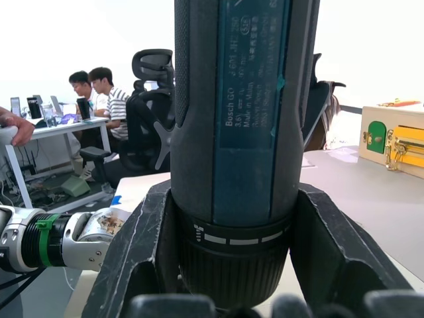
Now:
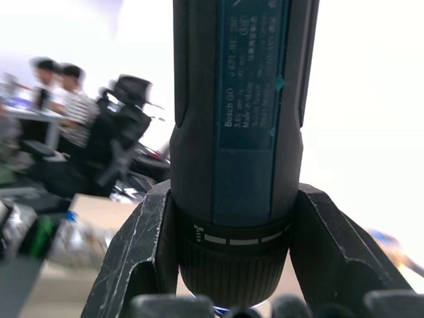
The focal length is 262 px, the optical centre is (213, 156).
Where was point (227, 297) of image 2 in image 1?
on the gripper
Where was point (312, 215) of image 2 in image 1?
on the gripper
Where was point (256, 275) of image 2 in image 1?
on the gripper
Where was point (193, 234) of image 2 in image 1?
on the gripper
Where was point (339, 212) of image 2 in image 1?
on the gripper
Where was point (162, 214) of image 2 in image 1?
on the gripper
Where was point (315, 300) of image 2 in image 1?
on the gripper
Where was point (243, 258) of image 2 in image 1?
on the gripper
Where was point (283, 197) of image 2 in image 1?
on the gripper
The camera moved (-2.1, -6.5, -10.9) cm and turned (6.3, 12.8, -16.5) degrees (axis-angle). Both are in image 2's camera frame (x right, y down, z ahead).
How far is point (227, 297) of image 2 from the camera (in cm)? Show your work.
In image 1: it moves with the camera, so can't triangulate
Depth by eye ≈ 8.2 cm
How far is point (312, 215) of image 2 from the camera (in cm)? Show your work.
In image 1: it moves with the camera, so can't triangulate
Depth by eye ≈ 6.8 cm
